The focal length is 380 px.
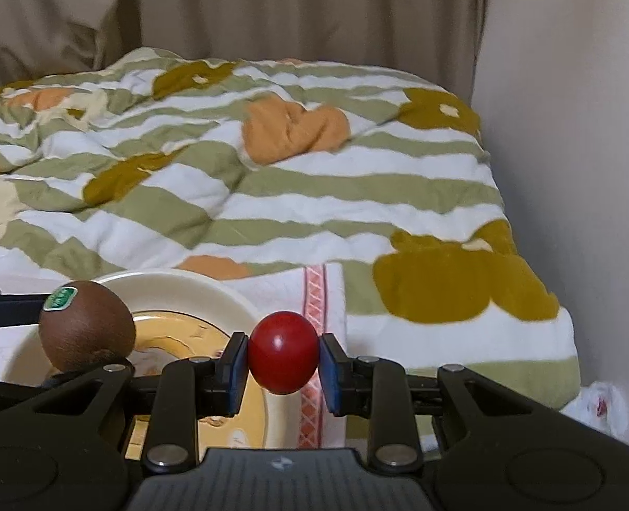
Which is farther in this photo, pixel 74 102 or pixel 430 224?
pixel 74 102

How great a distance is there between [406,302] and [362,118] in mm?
501

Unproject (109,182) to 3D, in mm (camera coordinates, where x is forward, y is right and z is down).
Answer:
(637, -374, -134)

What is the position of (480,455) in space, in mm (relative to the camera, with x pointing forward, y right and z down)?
(55, 28, 33)

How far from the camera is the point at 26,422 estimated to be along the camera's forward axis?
5.3cm

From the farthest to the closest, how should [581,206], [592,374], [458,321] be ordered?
[581,206] → [592,374] → [458,321]

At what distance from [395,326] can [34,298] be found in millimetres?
337

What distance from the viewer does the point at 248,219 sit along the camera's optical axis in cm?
62.6

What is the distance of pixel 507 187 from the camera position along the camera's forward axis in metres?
0.91

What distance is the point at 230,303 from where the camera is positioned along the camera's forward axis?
247 millimetres

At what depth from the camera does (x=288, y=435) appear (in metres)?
0.19

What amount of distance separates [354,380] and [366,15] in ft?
4.11

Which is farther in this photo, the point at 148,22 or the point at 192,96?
the point at 148,22

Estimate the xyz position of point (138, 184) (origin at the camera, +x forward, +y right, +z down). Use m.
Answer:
(0.586, -0.287, -0.116)

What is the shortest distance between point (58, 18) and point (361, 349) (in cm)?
136.5

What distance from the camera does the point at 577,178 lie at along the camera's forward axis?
60.6 centimetres

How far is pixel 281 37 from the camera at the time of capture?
3.691 ft

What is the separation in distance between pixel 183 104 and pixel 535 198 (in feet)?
2.80

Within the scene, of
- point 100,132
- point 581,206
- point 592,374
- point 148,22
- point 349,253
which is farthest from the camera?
point 148,22

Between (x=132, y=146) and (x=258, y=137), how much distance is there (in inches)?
11.07

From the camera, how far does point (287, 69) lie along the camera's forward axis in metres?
1.00

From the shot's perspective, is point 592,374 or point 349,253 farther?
point 592,374

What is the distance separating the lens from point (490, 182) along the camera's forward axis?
0.66 m
